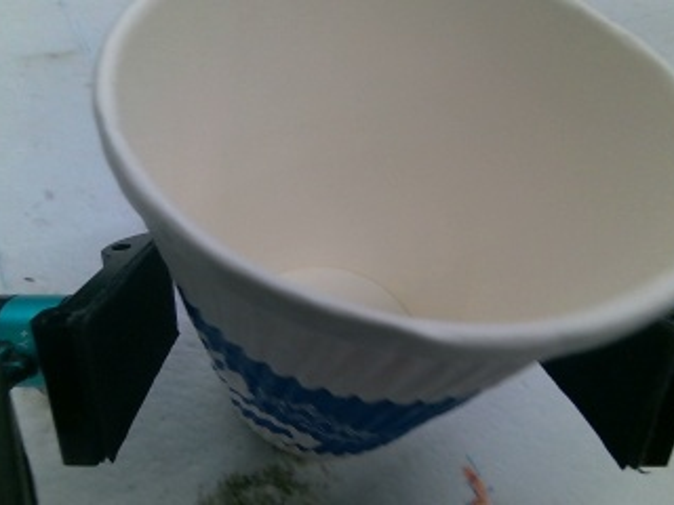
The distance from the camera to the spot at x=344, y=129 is 9.3 cm.
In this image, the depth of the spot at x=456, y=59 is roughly 8.3 cm.
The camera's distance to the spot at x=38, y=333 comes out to 6.3 cm.
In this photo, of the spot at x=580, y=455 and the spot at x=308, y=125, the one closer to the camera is the spot at x=308, y=125.
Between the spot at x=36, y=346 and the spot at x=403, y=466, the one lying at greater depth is the spot at x=403, y=466.
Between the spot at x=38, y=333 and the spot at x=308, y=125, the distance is 6.0 cm.
